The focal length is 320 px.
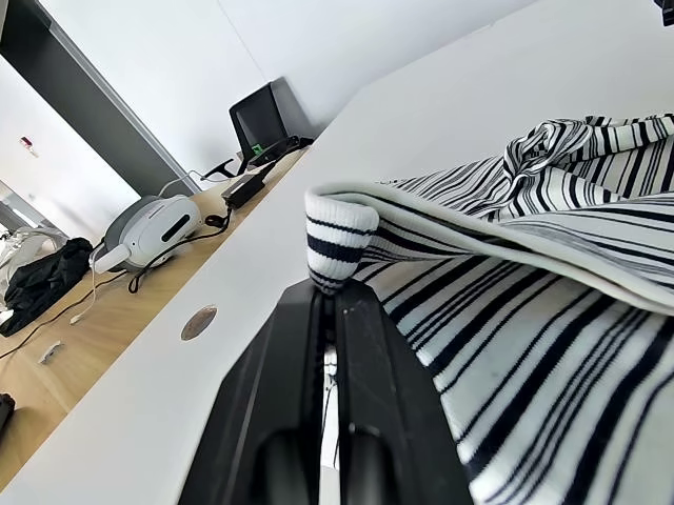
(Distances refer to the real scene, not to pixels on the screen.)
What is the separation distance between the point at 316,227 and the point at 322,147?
59.8cm

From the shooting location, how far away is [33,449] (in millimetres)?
339

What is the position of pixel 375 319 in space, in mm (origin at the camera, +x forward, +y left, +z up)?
(69, -8, -11)

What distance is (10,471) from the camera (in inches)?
12.97

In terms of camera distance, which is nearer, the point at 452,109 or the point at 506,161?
the point at 506,161

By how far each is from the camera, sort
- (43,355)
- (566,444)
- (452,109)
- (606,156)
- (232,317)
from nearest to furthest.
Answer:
(566,444), (606,156), (232,317), (452,109), (43,355)

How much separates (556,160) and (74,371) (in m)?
0.614

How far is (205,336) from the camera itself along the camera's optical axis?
0.324 metres

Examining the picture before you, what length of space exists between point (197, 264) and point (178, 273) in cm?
4.2

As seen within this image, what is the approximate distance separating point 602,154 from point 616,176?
27 millimetres

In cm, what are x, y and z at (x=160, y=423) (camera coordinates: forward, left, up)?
(26.0, 14.4, -12.5)

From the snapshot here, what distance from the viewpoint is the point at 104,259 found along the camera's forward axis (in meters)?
0.588

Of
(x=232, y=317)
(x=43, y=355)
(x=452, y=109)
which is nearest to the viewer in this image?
(x=232, y=317)

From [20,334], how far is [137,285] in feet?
1.772

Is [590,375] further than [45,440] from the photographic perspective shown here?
No

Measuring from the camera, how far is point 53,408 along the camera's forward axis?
0.392 meters

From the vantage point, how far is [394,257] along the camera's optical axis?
98 mm

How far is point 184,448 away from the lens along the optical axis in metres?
0.227

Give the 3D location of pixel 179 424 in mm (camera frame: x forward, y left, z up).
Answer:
(249, 123, -121)

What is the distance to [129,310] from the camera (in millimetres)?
518

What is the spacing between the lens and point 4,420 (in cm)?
42.1

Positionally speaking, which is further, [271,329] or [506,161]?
[506,161]

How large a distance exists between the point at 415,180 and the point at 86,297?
2.601 ft
